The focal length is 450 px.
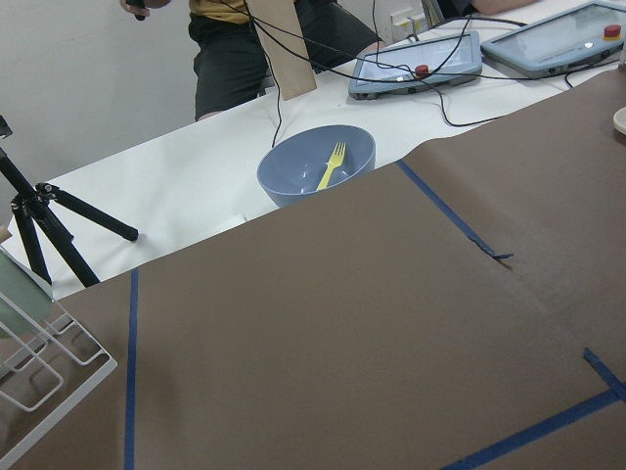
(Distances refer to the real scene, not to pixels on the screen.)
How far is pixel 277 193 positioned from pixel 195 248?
14.7 cm

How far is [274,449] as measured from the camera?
38.4 cm

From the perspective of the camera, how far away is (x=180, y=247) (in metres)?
0.811

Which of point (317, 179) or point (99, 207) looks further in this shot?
point (99, 207)

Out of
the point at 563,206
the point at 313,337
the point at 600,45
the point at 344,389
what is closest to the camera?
the point at 344,389

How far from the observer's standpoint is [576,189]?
511 mm

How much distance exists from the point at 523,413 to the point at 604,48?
0.812 meters

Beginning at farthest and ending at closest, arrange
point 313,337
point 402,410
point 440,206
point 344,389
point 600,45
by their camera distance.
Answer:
point 600,45, point 440,206, point 313,337, point 344,389, point 402,410

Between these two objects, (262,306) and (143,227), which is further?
(143,227)

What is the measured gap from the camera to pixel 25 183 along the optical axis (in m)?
0.693

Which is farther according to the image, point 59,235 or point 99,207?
point 99,207

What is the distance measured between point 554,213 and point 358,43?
100.3 cm

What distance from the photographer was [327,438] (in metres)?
0.379

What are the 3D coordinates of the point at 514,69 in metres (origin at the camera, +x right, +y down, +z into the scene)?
(0.420, -0.351, 0.947)

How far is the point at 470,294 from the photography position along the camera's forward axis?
1.462ft

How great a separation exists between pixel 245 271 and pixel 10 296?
24.3 centimetres

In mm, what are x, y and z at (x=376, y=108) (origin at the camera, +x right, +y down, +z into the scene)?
(138, -285, 1001)

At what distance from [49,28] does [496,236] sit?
2.237 m

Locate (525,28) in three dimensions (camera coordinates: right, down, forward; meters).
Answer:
(0.481, -0.473, 1.028)

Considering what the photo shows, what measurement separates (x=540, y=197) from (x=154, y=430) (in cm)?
47.6

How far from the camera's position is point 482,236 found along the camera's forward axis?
498 mm

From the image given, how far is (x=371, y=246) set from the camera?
53.3 centimetres

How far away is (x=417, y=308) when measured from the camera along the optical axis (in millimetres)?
450
